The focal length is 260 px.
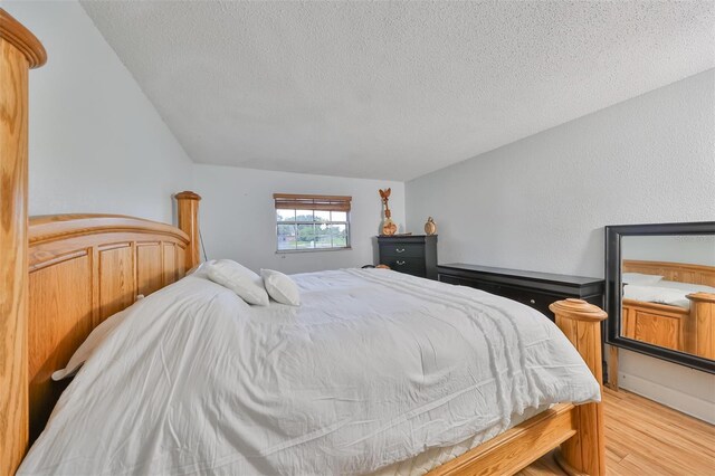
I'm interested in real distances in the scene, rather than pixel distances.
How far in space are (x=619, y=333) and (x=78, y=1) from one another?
3.72 meters

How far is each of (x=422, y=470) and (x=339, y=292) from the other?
973 millimetres

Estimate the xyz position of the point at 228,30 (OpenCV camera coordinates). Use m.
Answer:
(-0.61, -0.98, 1.21)

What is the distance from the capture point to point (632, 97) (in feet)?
6.43

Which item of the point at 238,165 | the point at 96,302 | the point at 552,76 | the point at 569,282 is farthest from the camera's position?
the point at 238,165

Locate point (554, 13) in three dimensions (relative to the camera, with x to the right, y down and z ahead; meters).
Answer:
(0.91, -1.03, 1.19)

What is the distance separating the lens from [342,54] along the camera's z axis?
140 centimetres

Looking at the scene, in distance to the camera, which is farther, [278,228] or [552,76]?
[278,228]

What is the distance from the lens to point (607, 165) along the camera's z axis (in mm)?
2121

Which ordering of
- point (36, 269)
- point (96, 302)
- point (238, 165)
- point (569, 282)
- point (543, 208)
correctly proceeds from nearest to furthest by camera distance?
point (36, 269), point (96, 302), point (569, 282), point (543, 208), point (238, 165)

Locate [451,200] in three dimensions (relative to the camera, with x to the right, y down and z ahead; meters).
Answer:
(1.32, -0.52, 3.60)

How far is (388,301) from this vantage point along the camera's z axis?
1413 mm

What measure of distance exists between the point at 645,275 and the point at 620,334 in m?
0.49

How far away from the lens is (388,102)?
6.27 feet

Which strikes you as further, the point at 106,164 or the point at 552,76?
the point at 552,76

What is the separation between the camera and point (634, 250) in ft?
6.50

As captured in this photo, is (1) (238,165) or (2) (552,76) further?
(1) (238,165)

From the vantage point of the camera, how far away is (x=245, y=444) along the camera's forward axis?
0.65m

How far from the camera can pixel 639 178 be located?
6.42 ft

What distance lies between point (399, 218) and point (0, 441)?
4329 millimetres

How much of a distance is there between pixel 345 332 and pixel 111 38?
1.72 m

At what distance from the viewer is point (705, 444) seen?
1473 millimetres

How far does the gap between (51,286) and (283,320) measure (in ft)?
2.25
